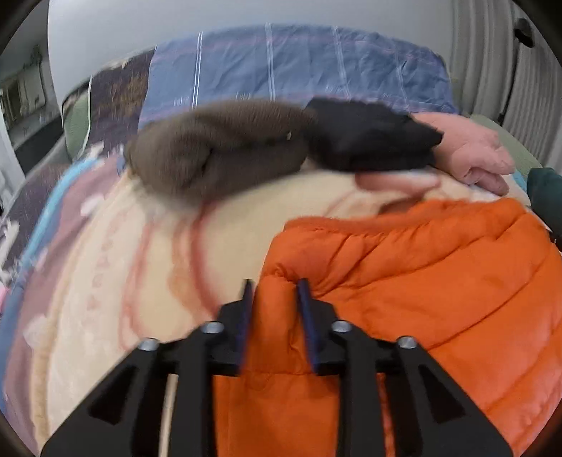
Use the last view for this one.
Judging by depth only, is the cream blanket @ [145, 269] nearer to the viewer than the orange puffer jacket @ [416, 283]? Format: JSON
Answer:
{"estimate": false}
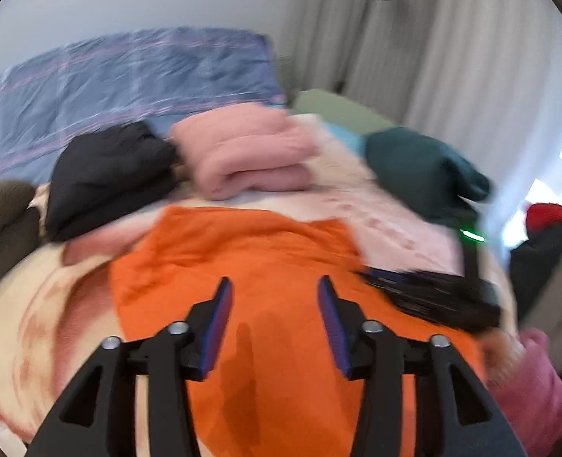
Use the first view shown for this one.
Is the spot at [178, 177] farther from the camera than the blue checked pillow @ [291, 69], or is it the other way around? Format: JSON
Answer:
{"estimate": "blue checked pillow @ [291, 69]"}
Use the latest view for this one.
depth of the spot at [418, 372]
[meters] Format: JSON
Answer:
{"estimate_m": 0.062}
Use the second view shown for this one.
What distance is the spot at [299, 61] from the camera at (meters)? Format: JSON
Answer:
{"estimate_m": 1.207}
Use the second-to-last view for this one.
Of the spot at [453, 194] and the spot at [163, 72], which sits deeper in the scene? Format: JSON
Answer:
{"estimate": "spot at [163, 72]"}
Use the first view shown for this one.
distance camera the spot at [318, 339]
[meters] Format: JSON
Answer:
{"estimate_m": 0.072}
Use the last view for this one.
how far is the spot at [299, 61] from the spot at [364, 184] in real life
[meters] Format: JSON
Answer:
{"estimate_m": 1.141}
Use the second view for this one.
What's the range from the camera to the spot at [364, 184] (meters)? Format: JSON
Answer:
{"estimate_m": 0.541}
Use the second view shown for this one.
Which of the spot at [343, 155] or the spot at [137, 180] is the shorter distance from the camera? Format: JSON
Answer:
{"estimate": "spot at [137, 180]"}
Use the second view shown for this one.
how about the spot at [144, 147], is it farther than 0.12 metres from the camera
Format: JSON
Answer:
{"estimate": true}
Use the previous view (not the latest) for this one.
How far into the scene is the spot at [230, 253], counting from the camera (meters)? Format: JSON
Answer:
{"estimate_m": 0.225}
